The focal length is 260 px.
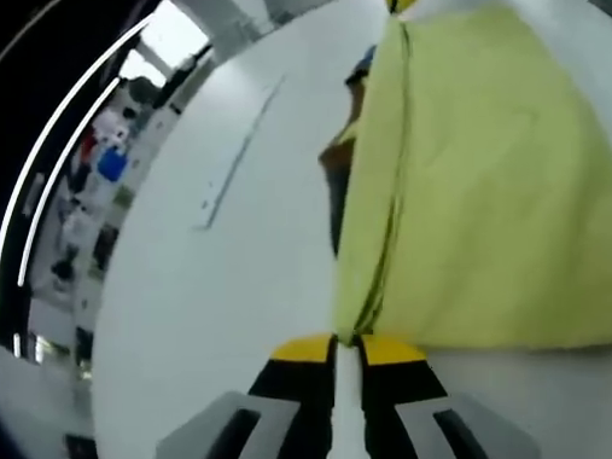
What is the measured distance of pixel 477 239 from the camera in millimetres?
102

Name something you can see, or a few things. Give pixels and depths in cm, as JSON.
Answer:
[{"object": "pale yellow garment", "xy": [503, 197], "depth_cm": 10.1}, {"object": "white desk", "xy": [226, 294], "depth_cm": 21.2}]

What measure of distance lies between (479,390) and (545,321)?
4.4 centimetres

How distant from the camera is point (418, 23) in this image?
0.221 metres

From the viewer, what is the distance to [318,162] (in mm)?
212

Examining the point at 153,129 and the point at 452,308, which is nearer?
the point at 452,308

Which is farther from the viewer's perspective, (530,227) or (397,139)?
(397,139)

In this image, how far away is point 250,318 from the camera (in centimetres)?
18.3

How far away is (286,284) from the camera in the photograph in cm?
17.6

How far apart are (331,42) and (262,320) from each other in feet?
1.345

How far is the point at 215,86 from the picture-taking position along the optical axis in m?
0.675

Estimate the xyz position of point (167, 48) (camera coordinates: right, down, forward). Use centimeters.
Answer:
(-294.2, -349.0, 359.4)

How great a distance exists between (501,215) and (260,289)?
0.167m

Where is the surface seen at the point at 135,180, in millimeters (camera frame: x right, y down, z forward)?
(-1377, -373, 1693)

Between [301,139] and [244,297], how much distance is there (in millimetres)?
156

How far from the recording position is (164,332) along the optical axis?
25.6 centimetres

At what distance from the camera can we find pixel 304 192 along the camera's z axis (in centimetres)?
20.5

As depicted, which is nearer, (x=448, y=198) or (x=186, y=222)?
(x=448, y=198)
